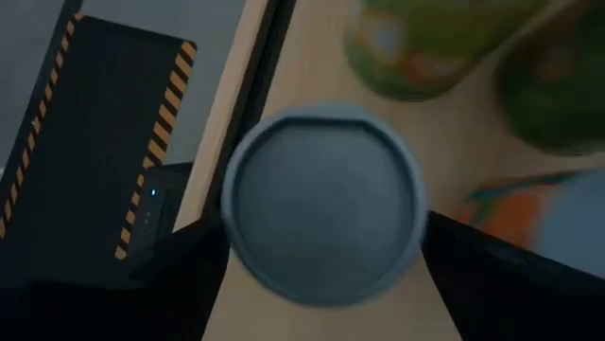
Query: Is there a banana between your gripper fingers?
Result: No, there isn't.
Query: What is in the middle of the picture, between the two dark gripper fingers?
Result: It's a round container with a grey top.
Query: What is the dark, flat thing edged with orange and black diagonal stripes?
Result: A dark mat or panel with hazard-striped edges
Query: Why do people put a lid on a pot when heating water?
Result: A lid keeps the heat in, so the water boils faster.
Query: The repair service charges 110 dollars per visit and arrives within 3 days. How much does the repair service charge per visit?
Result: The repair service charges 110 dollars per visit.
Query: Find the depth of the point at column 528, row 89.
Result: 5.1 in.
